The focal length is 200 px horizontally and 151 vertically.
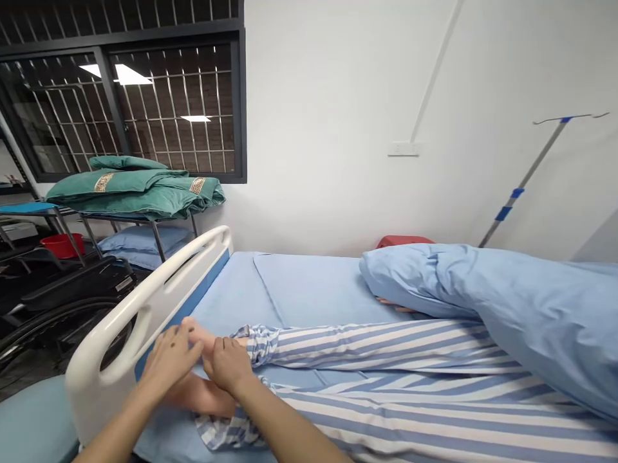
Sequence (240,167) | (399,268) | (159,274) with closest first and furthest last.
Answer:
(159,274) < (399,268) < (240,167)

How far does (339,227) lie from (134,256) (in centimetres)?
146.9

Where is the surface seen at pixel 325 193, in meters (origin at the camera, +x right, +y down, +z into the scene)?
(0.086, -0.307, 1.286)

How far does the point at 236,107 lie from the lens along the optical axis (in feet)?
3.64

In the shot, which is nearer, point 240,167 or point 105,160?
point 105,160

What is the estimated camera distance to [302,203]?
1.29 meters

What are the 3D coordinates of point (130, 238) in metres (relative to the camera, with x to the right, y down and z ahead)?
(-1.247, 0.070, 1.146)

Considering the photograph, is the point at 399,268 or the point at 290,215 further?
the point at 290,215

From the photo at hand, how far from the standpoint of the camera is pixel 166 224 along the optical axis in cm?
151.0

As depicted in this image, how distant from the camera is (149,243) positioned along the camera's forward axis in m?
1.14

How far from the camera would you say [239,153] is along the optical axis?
1.23 m

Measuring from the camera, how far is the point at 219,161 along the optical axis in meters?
1.43

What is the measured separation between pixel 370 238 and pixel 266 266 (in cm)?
78.0

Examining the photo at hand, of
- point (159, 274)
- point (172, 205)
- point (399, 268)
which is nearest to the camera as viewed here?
point (159, 274)

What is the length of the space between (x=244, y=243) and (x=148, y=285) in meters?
0.98

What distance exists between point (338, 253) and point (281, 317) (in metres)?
0.79

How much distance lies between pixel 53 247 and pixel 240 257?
5.324 ft

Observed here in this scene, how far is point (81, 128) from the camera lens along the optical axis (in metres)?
1.14

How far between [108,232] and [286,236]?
1.65 metres

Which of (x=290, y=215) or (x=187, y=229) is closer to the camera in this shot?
(x=290, y=215)

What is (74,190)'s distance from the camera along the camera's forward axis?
32.03 inches

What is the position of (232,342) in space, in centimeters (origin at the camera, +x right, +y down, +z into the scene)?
(-17.4, 34.0, 43.3)

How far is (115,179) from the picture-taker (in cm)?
83.4
